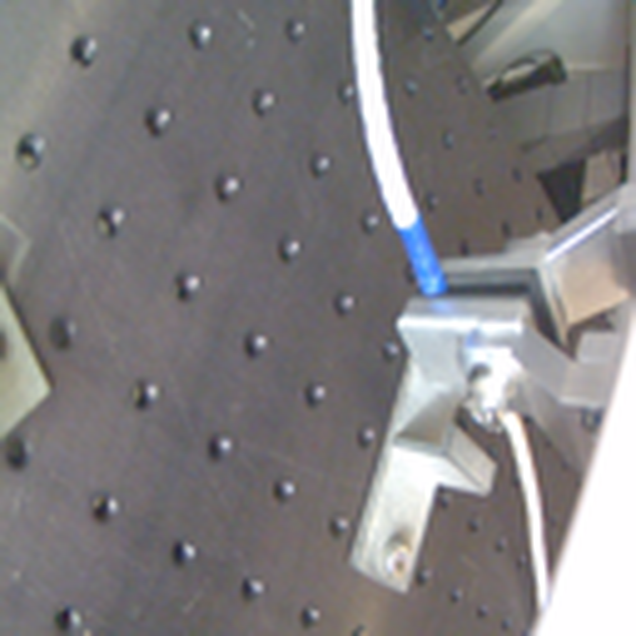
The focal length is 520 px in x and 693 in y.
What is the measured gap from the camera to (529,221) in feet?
0.796

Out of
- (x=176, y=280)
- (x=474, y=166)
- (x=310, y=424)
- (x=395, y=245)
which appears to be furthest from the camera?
(x=474, y=166)

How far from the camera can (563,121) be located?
0.714 m

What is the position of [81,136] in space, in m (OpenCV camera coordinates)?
(-0.058, -0.034, 0.120)

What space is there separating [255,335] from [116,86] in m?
0.066

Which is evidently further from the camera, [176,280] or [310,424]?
[310,424]

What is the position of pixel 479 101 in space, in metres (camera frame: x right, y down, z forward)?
(0.075, -0.073, 0.220)

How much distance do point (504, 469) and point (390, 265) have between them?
10.0cm

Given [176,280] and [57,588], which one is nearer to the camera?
[57,588]

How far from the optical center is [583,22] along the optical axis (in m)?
0.916

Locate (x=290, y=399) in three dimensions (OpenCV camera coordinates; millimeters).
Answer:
(-7, 19, 157)

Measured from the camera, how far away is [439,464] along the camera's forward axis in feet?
0.553

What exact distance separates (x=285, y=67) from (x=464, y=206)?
92 millimetres

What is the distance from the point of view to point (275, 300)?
6.07 inches

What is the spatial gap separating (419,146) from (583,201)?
106.7 centimetres

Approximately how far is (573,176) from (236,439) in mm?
1004

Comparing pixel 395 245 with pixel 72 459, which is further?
pixel 395 245

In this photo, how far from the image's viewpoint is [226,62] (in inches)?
5.72

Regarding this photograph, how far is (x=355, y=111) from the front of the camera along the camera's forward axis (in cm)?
17.5

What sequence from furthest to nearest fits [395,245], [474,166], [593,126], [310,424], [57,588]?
1. [593,126]
2. [474,166]
3. [395,245]
4. [310,424]
5. [57,588]

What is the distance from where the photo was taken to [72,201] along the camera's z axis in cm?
11.9

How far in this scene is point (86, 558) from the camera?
0.119 m

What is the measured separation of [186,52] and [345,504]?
0.385 feet
